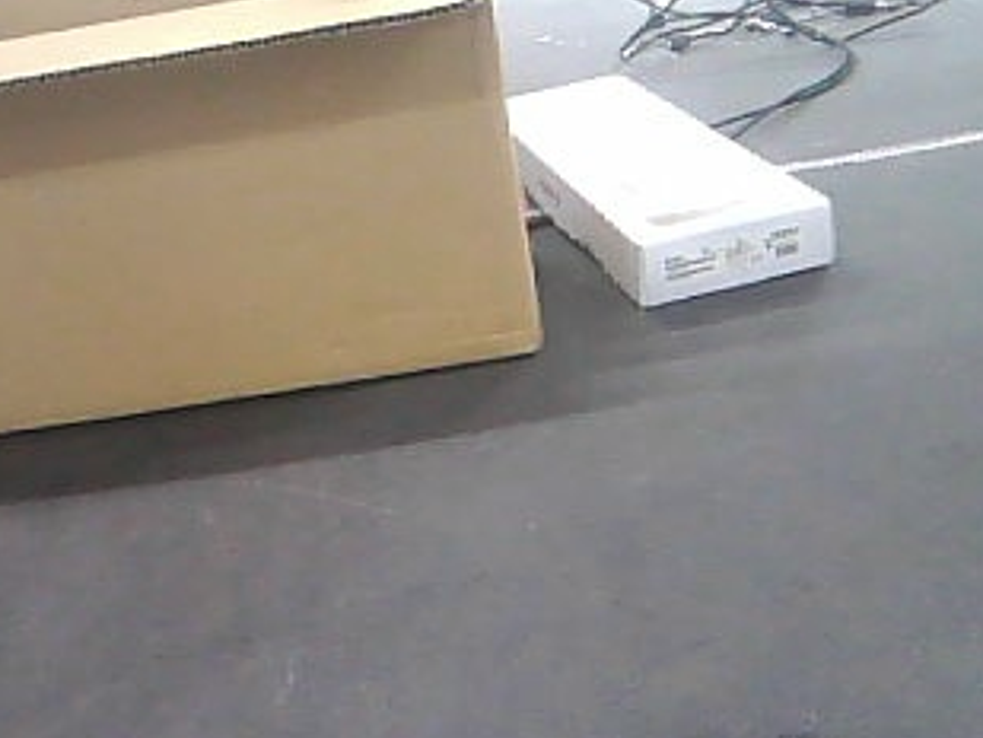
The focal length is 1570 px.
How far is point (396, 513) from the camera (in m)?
0.847
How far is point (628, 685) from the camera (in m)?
0.656
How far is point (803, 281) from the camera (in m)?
1.065
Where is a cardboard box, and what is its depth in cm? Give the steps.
Pixel: (233, 198)
Edge pixels: (71, 32), (130, 412)
Apparent size = √((130 − 71)² + (412 − 32)²) = 385 px
Real size ≈ 24.4 cm
Depth = focal length × real size / apparent size = 1570 × 24.4 / 385 = 99.5 cm
